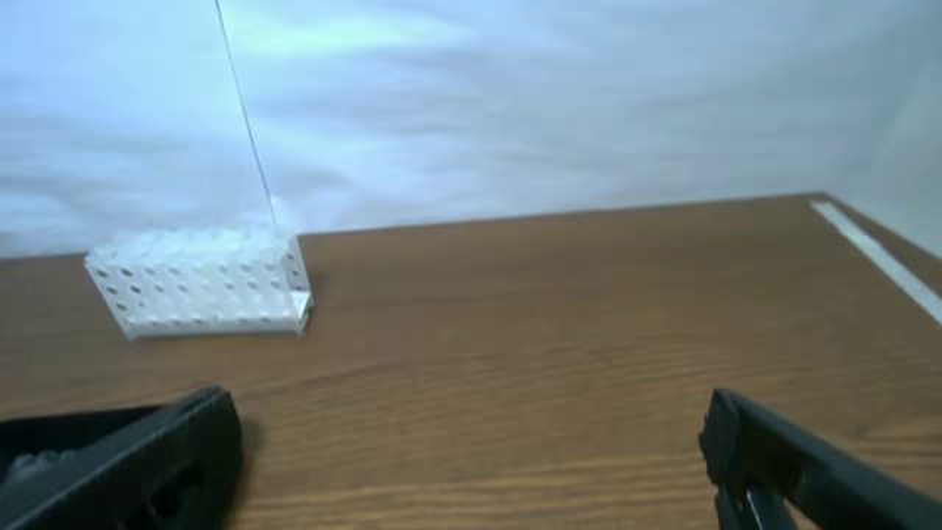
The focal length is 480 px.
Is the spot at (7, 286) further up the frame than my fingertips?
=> yes
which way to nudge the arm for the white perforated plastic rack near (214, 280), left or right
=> left
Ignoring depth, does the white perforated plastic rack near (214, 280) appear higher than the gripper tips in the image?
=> yes
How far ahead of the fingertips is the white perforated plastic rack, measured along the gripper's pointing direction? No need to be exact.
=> 0.28 m
